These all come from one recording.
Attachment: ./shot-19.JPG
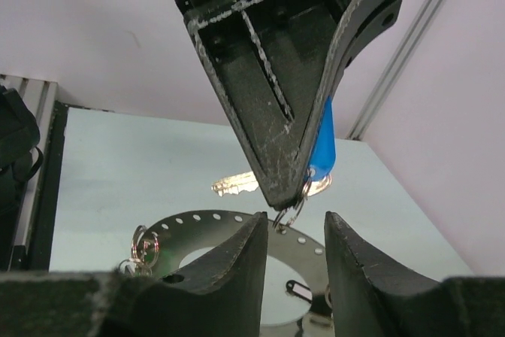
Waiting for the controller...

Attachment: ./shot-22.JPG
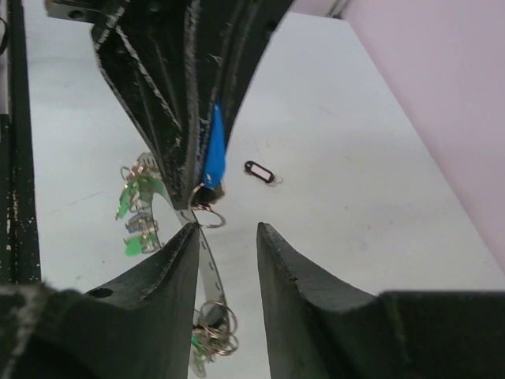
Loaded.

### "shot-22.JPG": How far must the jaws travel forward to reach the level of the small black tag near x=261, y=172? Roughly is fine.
The remaining forward travel before the fingers are even with the small black tag near x=261, y=172 is 260 millimeters.

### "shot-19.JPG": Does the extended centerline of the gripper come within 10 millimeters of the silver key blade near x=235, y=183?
No.

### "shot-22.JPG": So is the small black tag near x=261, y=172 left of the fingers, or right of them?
With the gripper as reference, the small black tag near x=261, y=172 sits to the right.

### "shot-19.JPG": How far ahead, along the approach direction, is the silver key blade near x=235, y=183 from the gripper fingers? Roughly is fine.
Measured along the approach axis, the fingertips are short of the silver key blade near x=235, y=183 by 12 millimeters.

